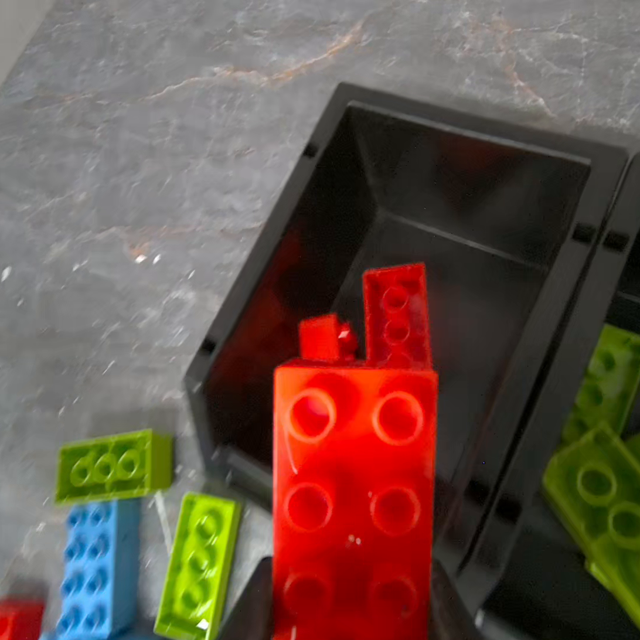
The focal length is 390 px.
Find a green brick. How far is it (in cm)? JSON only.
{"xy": [191, 606], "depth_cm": 20.7}
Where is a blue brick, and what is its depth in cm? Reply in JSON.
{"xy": [101, 550], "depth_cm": 21.2}
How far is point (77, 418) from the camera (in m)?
0.27
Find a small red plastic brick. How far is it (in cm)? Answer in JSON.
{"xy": [394, 289], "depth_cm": 20.2}
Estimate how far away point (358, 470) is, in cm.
7.4
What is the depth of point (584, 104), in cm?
22.9
